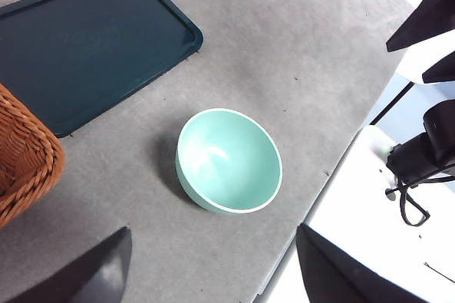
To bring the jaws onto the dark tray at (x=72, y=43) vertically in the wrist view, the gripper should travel five centimetres up.
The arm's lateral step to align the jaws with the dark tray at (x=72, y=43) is seventeen centimetres to the left.
